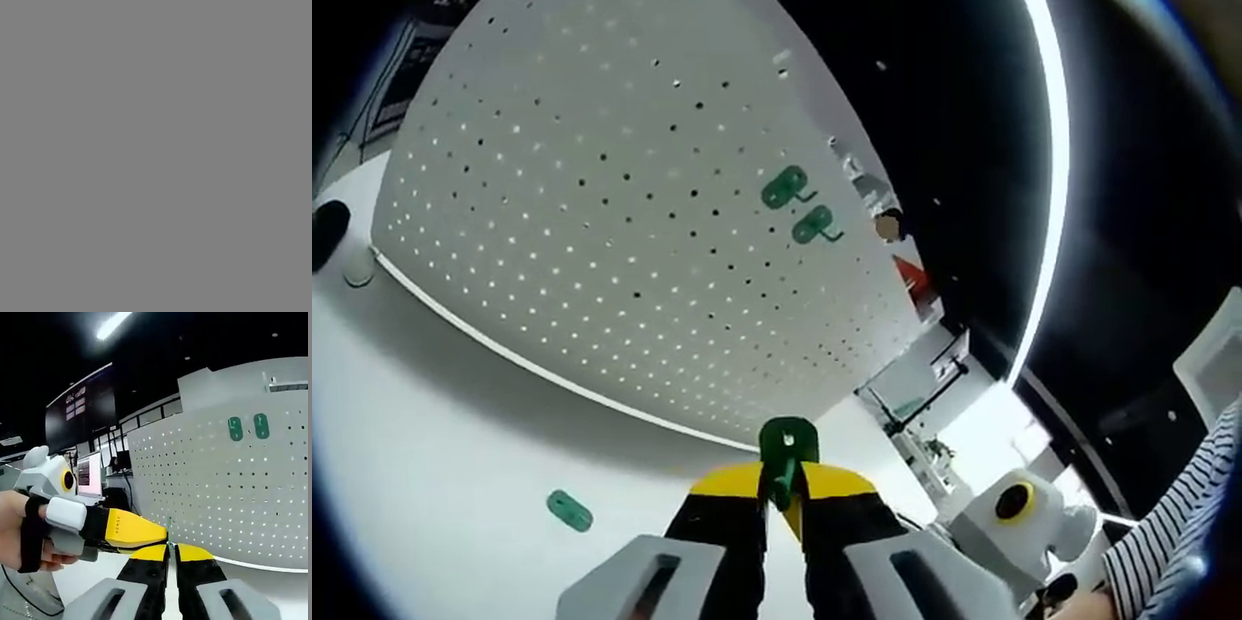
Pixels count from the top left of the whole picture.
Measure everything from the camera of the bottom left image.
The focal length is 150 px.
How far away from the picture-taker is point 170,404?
3.953 m

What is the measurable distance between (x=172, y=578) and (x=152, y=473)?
29.3 centimetres

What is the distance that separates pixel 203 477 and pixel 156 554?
25.1 centimetres

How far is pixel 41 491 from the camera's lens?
0.375 ft

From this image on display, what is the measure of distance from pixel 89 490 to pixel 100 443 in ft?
18.110

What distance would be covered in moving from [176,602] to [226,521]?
0.692 ft

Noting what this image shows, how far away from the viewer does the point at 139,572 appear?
0.211ft

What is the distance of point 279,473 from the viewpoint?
0.620ft

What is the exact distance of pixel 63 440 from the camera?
738 millimetres

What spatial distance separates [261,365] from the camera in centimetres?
170.1

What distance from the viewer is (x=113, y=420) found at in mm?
605

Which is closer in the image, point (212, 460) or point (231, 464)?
point (231, 464)

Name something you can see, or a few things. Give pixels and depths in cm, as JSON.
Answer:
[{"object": "pegboard", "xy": [274, 491], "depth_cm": 20.0}]

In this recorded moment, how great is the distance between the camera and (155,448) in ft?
1.321

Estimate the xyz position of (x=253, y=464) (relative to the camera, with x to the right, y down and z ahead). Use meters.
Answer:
(0.176, -0.006, 0.226)

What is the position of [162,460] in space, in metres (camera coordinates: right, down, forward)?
(0.022, -0.015, 0.392)

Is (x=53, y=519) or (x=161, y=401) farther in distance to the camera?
(x=161, y=401)

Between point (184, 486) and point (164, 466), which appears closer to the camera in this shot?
point (184, 486)
